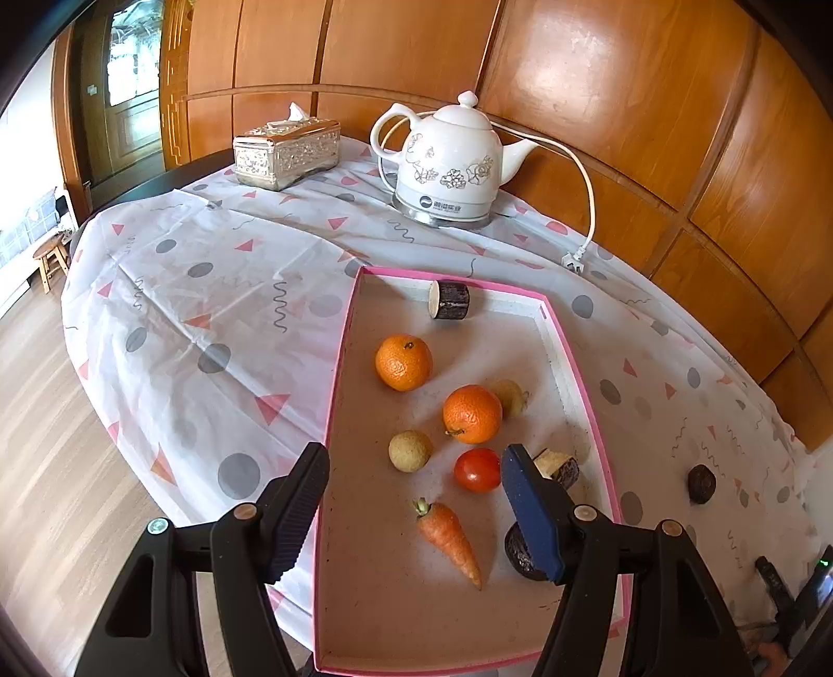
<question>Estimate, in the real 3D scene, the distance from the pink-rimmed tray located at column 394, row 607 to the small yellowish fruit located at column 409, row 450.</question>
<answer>about 9.5 centimetres</answer>
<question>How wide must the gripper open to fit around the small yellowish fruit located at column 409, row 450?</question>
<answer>about 2.7 centimetres</answer>
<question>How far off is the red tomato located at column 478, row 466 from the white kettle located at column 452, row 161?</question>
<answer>about 35.4 centimetres</answer>
